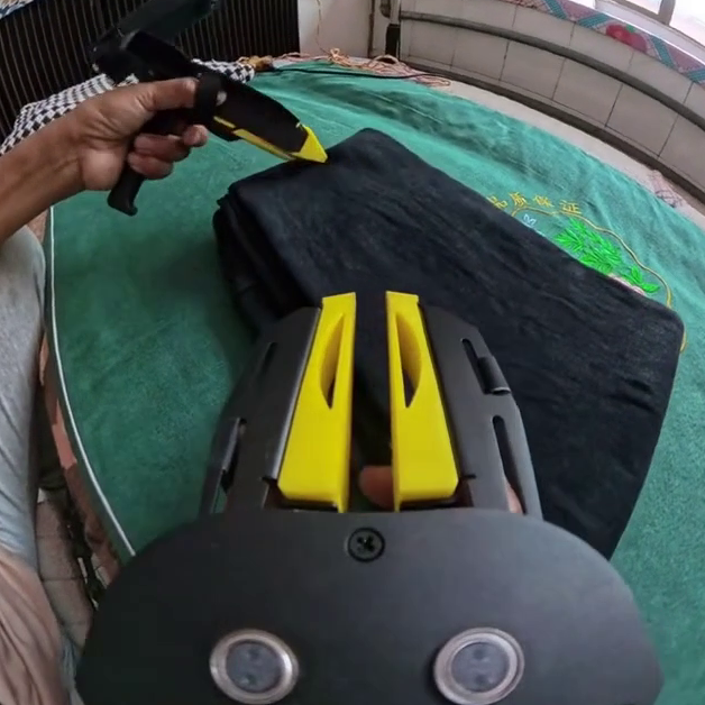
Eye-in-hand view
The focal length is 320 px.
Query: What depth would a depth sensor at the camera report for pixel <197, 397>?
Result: Roughly 0.184 m.
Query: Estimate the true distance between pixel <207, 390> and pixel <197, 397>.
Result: Roughly 0.008 m.
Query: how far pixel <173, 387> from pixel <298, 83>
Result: Roughly 0.687 m.
